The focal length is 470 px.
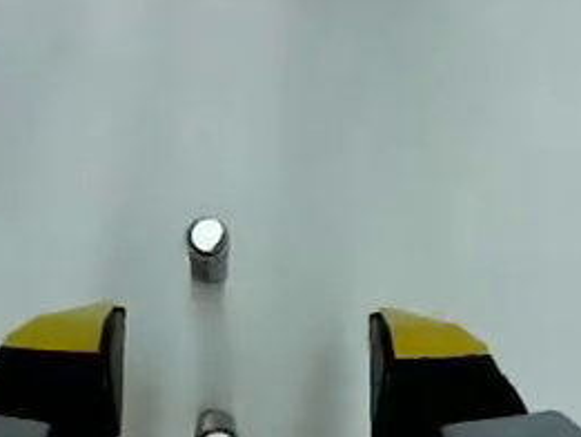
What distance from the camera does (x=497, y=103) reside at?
27.2 cm

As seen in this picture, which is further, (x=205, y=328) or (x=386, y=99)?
(x=386, y=99)

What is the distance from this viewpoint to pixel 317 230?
0.230m

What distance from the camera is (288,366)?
20.8cm

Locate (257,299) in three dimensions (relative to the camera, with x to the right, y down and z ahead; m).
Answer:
(-0.015, 0.038, 0.215)

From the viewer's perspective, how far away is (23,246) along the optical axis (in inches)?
7.95

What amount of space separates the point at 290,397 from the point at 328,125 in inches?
5.48

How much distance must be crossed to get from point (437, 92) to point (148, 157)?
0.171 metres

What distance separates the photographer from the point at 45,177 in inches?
8.43

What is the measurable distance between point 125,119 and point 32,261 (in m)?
0.089

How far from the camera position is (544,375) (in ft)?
0.733

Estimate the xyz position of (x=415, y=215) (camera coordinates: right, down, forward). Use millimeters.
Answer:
(65, 0, 241)

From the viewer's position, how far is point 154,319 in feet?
0.670

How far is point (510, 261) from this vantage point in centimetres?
24.1

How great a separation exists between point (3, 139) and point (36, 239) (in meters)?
0.061

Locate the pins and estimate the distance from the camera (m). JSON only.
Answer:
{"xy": [208, 241], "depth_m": 0.163}

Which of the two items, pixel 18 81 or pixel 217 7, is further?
pixel 217 7

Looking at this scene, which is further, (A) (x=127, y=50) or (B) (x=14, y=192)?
(A) (x=127, y=50)
